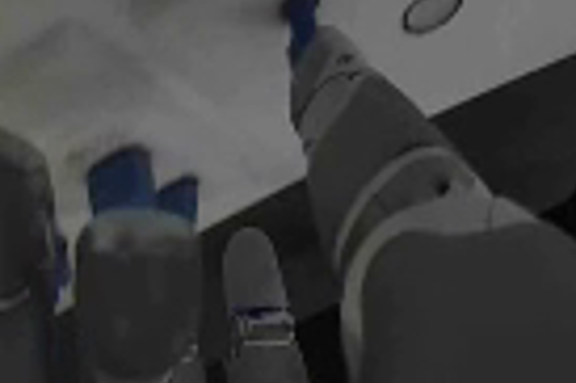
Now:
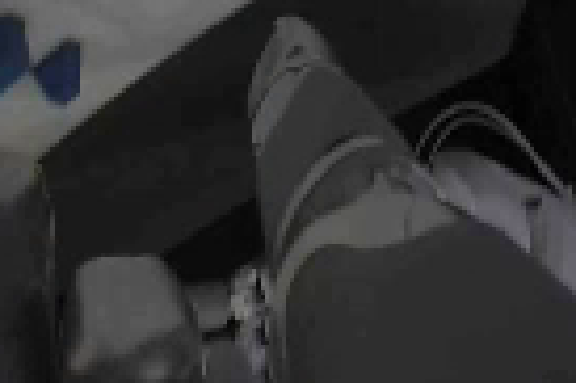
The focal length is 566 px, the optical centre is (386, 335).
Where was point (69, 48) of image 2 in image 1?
[188, 181]
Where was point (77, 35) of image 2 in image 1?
[199, 172]
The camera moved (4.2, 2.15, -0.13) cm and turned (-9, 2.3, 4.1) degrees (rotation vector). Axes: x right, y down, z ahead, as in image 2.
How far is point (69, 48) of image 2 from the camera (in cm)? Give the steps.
In image 1: (188, 181)
Lens distortion: too large to triangulate
Depth ≈ 21.2 cm
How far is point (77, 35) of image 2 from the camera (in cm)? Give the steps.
In image 1: (199, 172)
Lens distortion: too large to triangulate
Depth ≈ 21.4 cm
